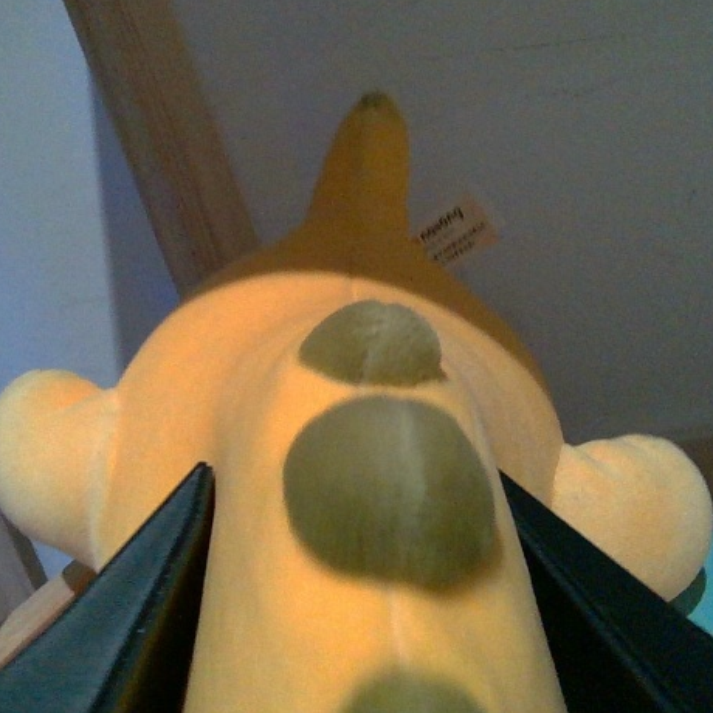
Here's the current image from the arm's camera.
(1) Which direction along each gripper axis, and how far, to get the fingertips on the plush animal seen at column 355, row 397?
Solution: right by 0.0 centimeters, up by 2.7 centimeters and back by 1.3 centimeters
